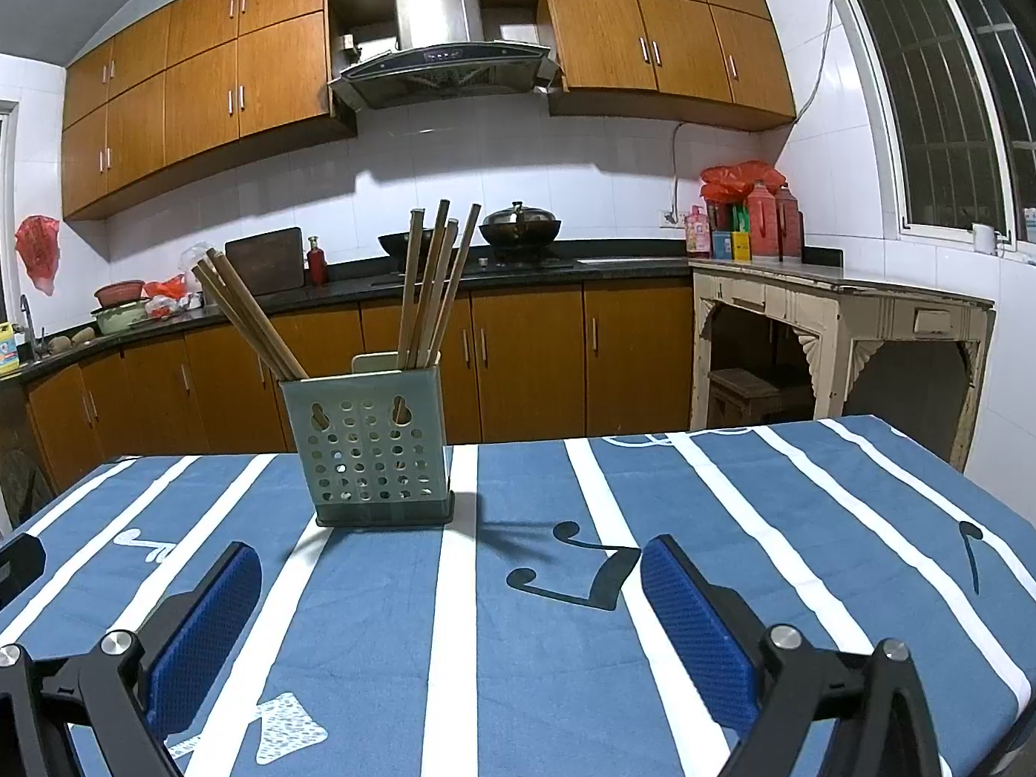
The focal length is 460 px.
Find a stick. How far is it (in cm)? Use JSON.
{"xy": [462, 252], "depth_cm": 32.2}
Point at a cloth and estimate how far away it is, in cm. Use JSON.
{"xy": [409, 718], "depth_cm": 21.4}
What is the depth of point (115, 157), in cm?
154.2
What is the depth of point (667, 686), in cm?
20.9
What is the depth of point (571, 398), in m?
1.61
